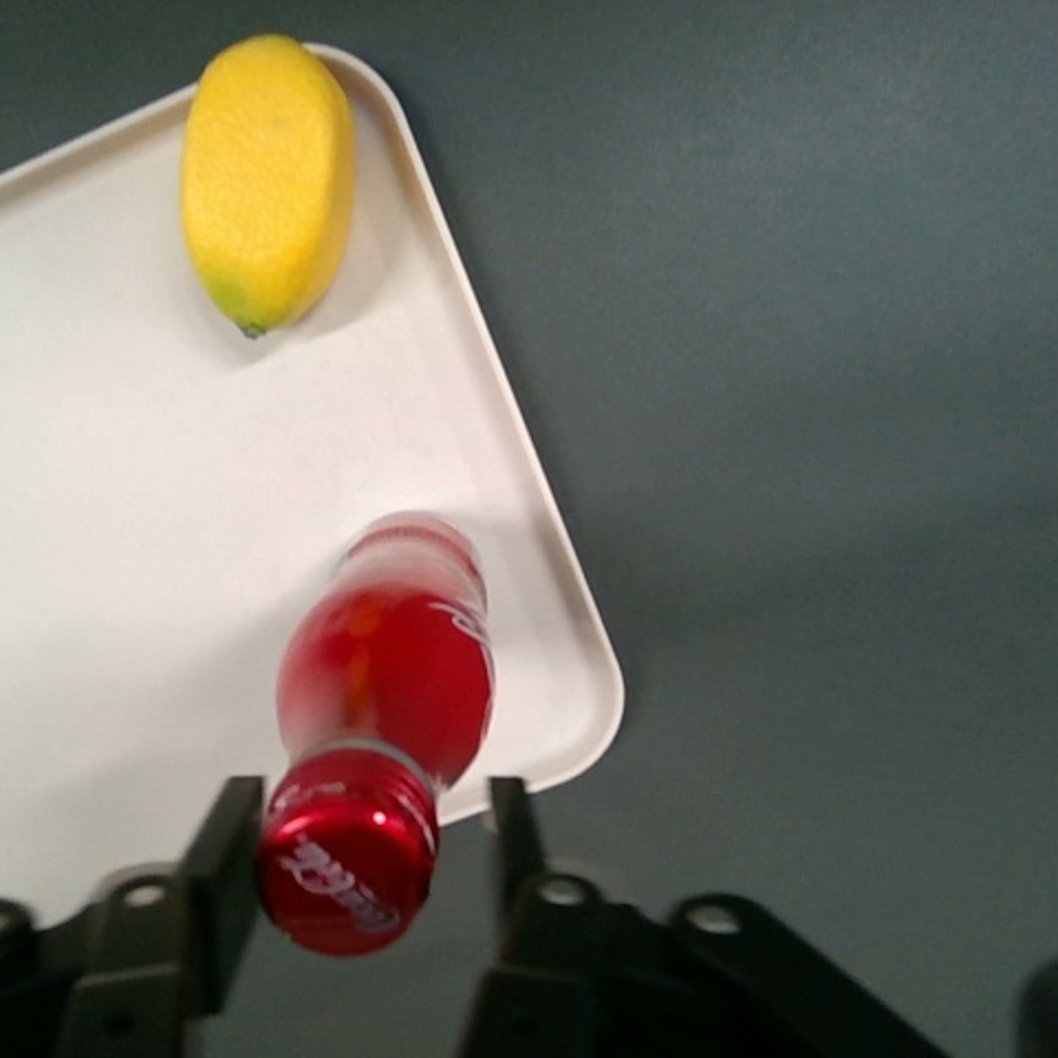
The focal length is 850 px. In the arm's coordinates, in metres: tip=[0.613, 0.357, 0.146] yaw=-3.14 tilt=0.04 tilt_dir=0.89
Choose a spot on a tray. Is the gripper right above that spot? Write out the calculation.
Tray: at (36, 554)
Spot straight below the gripper: (364, 822)
Error right in the image ≈ -0.133 m
Error up in the image ≈ 0.022 m
Image right, in the arm's axes = (cos(yaw), sin(yaw)) = (cos(-3.14), sin(-3.14)) = (-1.000, -0.002)
Image up, in the arm's axes = (-sin(yaw), cos(yaw)) = (0.002, -1.000)
Move = error right × image right + error up × image up = -0.133 × (-1.000, -0.002) + 0.022 × (0.002, -1.000) = (0.133, -0.022) m
Goal = tip + move = (0.613, 0.357) + (0.133, -0.022) = (0.746, 0.335) m
Length of the move = √(0.133² + (-0.022)²) = 0.135 m
Lined up (within 0.02 m)? 0.135 ≥ 0.02, so no
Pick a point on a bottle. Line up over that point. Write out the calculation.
Bottle: at (389, 664)
Spot straight below the gripper: (364, 822)
Error right in the image ≈ 0.004 m
Error up in the image ≈ 0.022 m
Image right, in the arm's axes = (cos(yaw), sin(yaw)) = (cos(-3.14), sin(-3.14)) = (-1.000, -0.002)
Image up, in the arm's axes = (-sin(yaw), cos(yaw)) = (0.002, -1.000)
Move = error right × image right + error up × image up = 0.004 × (-1.000, -0.002) + 0.022 × (0.002, -1.000) = (-0.004, -0.022) m
Goal = tip + move = (0.613, 0.357) + (-0.004, -0.022) = (0.609, 0.335) m
Length of the move = √((-0.004)² + (-0.022)²) = 0.022 m
Lined up already (within 0.02 m)? 0.022 ≥ 0.02, so no
